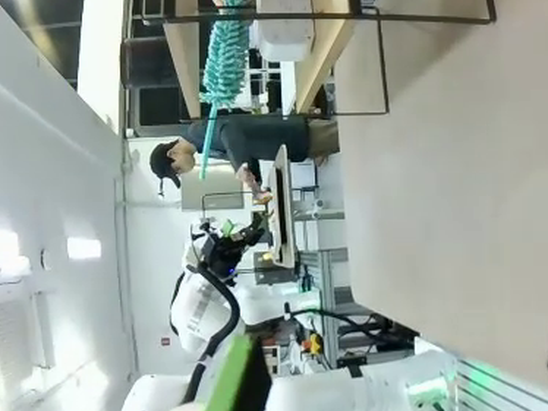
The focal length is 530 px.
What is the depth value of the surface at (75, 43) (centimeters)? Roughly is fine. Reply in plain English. The surface at (75, 43) appears at a camera distance of 516 cm.
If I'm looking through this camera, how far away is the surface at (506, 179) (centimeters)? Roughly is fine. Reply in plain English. The surface at (506, 179) lies at roughly 53 cm from the camera.
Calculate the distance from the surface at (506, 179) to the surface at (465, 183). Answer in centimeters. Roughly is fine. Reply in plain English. As the crow flies, the surface at (506, 179) to the surface at (465, 183) is 10 cm.
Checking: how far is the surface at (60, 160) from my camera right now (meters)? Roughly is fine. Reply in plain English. The surface at (60, 160) has a depth from the camera of 4.10 m.
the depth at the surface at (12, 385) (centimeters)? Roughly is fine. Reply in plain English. The camera is separated from the surface at (12, 385) by 291 cm.
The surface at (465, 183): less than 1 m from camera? yes
